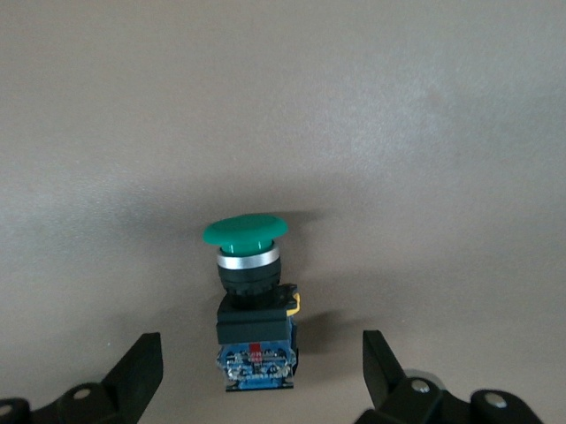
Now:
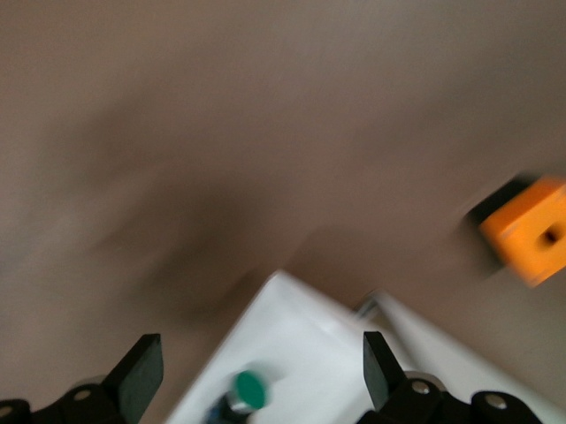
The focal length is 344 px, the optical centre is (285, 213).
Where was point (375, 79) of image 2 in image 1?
[263, 400]
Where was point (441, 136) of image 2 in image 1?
out of view
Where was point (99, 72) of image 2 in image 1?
out of view
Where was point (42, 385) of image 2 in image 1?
out of view
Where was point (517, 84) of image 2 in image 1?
out of view
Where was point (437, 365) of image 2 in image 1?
out of view
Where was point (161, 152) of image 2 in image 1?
out of view
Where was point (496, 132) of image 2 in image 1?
out of view
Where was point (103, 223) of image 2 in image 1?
out of view
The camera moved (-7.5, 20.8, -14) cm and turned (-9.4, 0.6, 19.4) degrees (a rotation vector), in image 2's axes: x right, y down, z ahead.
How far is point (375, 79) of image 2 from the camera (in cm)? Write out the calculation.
In image 1: (263, 400)
Lens distortion: small
Without the rotation = (263, 400) rotated by (9.4, -0.6, -19.4) degrees = (311, 331)
Parallax in y = 331 - 79 = 252 px
Pixels from centre = 331 - 213 = 118 px
Depth = (focal length * move down - pixels from centre * move ahead) / parallax = (344 * 20.8 - 118 * (-14)) / 252 = (7155.2 - (-1652)) / 252 = 8807.2 / 252 = 34.9 cm
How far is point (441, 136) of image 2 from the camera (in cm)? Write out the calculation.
In image 1: out of view, so can't triangulate
Depth by eye ≈ 36.5 cm
